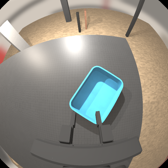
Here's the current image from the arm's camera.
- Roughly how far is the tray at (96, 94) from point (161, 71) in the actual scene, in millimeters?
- about 2522 mm
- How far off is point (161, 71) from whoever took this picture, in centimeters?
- about 114.6 cm
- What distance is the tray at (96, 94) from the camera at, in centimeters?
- about 24.8 cm
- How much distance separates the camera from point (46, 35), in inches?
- about 64.4 in
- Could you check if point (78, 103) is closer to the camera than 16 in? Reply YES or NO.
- YES
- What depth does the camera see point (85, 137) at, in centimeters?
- about 21.3 cm
